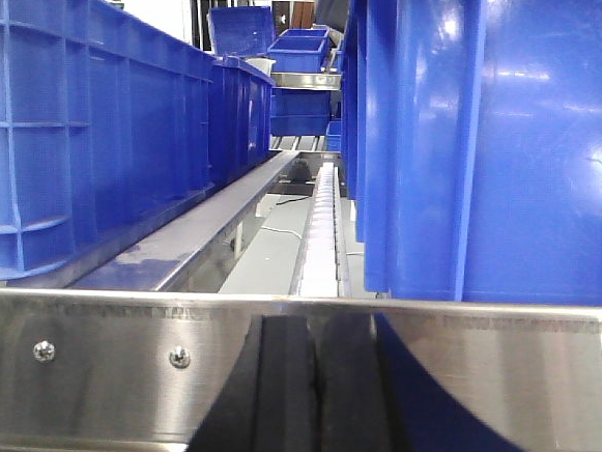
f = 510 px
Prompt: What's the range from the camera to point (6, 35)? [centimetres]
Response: That's 24.1 cm.

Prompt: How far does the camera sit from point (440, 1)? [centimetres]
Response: Depth: 20.4 cm.

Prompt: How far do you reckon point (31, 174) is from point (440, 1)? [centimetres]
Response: I'd say 21.6 cm.

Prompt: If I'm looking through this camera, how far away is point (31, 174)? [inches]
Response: 10.6 in from the camera.

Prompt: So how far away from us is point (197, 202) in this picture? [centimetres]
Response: Looks like 53.6 cm.

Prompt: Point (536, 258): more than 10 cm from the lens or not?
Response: yes

